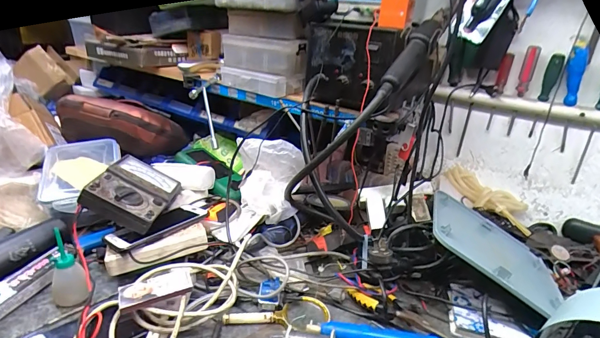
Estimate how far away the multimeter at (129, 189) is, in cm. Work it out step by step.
Opposite edges: (97, 175), (163, 212)
Real size across the view: about 12.8 cm
Size in pixels = sqrt((163 - 97)^2 + (212 - 175)^2) = 76 px
Focal length: about 360 px
Depth = focal length * real size / size in pixels = 360 * 12.8 / 76 = 60.6 cm
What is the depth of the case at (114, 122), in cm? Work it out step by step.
Opposite edges: (56, 111), (189, 142)
Real size across the view: about 29.3 cm
Size in pixels = sqrt((189 - 56)^2 + (142 - 111)^2) = 137 px
Depth = focal length * real size / size in pixels = 360 * 29.3 / 137 = 77.0 cm
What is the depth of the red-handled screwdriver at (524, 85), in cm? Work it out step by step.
Opposite edges: (535, 45), (506, 135)
Real size across the view: about 18.2 cm
Size in pixels = sqrt((535 - 506)^2 + (135 - 45)^2) = 95 px
Depth = focal length * real size / size in pixels = 360 * 18.2 / 95 = 69.0 cm
